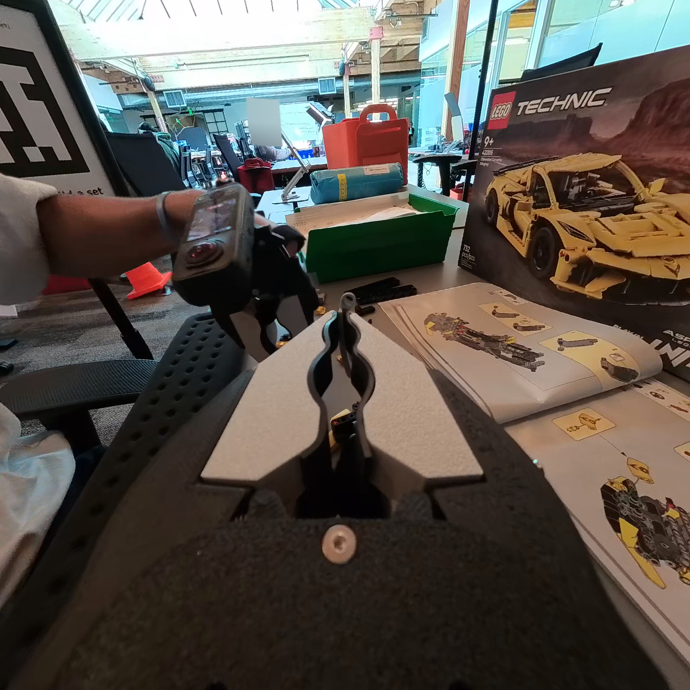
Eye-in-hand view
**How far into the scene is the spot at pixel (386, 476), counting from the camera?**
roughly 2.7 in

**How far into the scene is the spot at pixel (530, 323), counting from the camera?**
roughly 14.8 in

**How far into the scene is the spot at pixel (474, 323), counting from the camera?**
roughly 15.5 in

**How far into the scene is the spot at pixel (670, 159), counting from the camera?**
roughly 10.3 in

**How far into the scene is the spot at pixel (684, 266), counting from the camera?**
roughly 10.5 in

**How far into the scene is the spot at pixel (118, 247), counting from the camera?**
roughly 11.8 in

